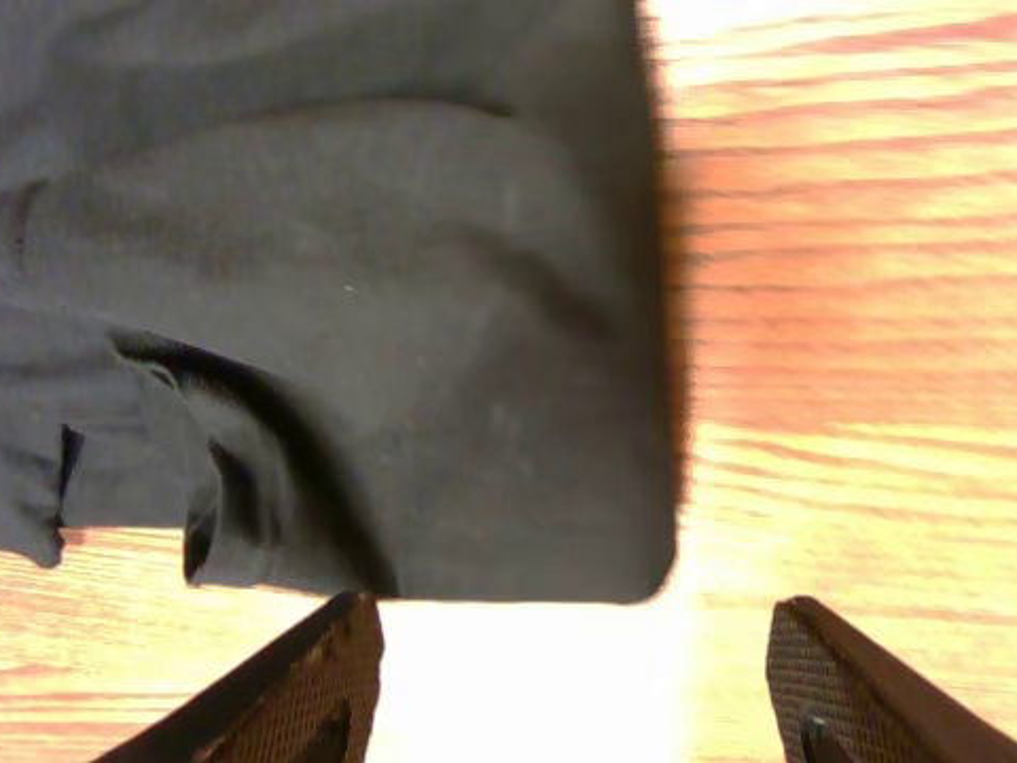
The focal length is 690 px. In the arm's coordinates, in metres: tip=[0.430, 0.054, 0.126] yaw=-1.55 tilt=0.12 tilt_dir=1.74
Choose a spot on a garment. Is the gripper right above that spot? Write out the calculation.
Garment: at (284, 308)
Where the gripper would land: (626, 305)
Gap right in the image ≈ -0.116 m
Gap up in the image ≈ -0.008 m
Image right, in the arm's axes = (cos(yaw), sin(yaw)) = (cos(-1.55), sin(-1.55)) = (0.021, -1.000)
Image up, in the arm's axes = (-sin(yaw), cos(yaw)) = (1.000, 0.021)
Move = gap right · image right + gap up · image up = -0.116 · (0.021, -1.000) + (-0.008) · (1.000, 0.021) = (-0.010, 0.116) m
Goal = tip + move = (0.430, 0.054) + (-0.010, 0.116) = (0.420, 0.170) m
Distance to move = √((-0.010)² + 0.116²) = 0.116 m
Lined up (within 0.02 m)? 0.116 ≥ 0.02, so no
